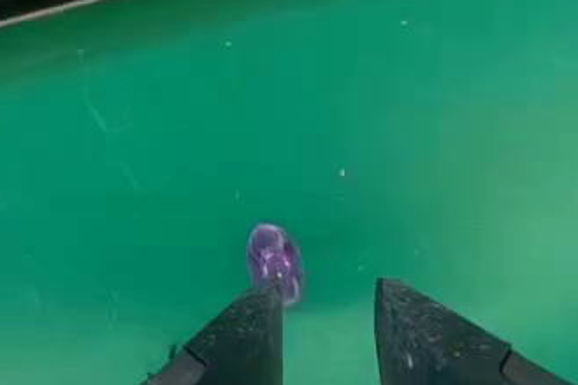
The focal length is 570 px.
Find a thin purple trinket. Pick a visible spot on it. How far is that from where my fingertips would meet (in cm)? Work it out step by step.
Where the fingertips would meet: pixel (331, 301), depth ≈ 11.0 cm
Thin purple trinket: pixel (271, 248), depth ≈ 16.4 cm
Forward = object depth - fingertip depth = 16.4 - 11.0 = 5.4 cm
Right of the fingertips ≈ -1.2 cm
Down from the fingertips ≈ -0.6 cm
Total distance = √(forward² + right² + down²) = √(5.4² + (-1.2)² + (-0.6)²) = 5.6 cm
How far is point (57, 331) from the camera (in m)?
0.163
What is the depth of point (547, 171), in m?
0.169
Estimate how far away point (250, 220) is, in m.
0.164
